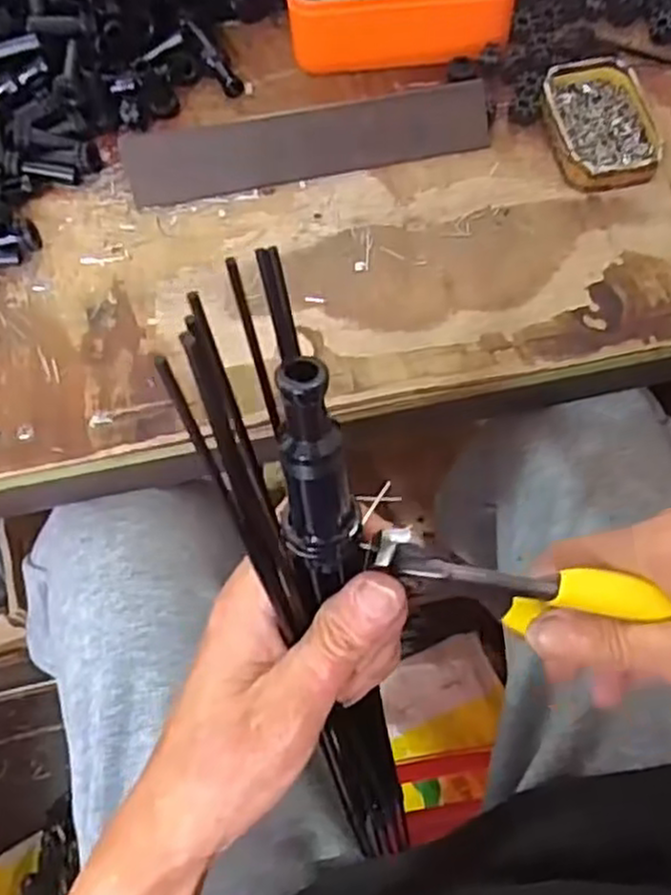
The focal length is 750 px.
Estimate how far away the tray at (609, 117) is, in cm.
46.2
